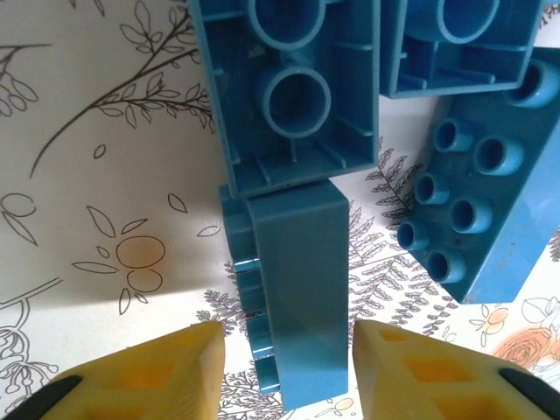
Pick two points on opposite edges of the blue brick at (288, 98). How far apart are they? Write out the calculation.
Physical span ≈ 3.1 cm
Edges: (211, 98), (378, 98)
Span in pixels = 378 − 211 = 167 px
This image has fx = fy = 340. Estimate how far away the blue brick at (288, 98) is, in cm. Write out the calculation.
Depth = focal length × physical span / span in pixels = 340 × 3.1 / 167 = 6.3 cm
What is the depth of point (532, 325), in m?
0.17
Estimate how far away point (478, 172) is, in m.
0.09
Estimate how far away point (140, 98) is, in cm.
7.7
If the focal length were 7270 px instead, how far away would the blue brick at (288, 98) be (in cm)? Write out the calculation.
Depth = focal length × physical span / span in pixels = 7270 × 3.1 / 167 = 135.0 cm
